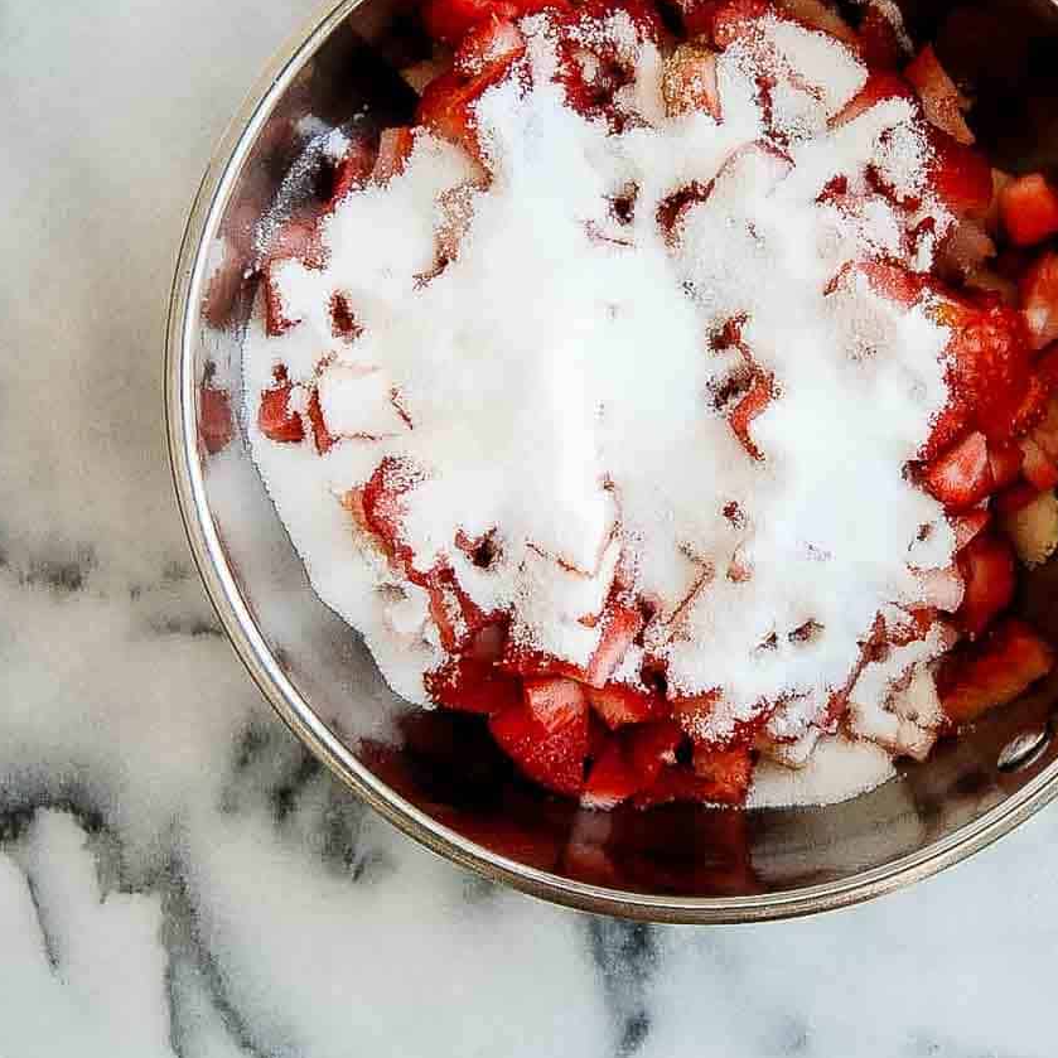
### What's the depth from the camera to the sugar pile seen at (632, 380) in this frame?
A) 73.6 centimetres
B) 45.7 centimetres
B

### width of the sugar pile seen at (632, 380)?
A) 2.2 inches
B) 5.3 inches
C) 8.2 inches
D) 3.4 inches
B

